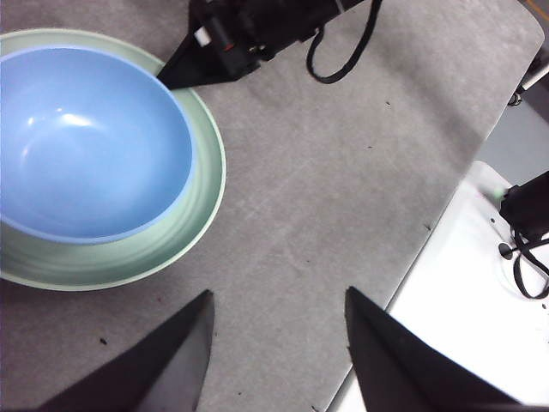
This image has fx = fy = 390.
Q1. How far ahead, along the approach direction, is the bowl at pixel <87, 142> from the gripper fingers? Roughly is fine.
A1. The forward distance from the fingertips along the gripper's axis to the bowl at pixel <87, 142> is 0.18 metres.

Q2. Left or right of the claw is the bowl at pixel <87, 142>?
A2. The bowl at pixel <87, 142> is positioned to the gripper's left.

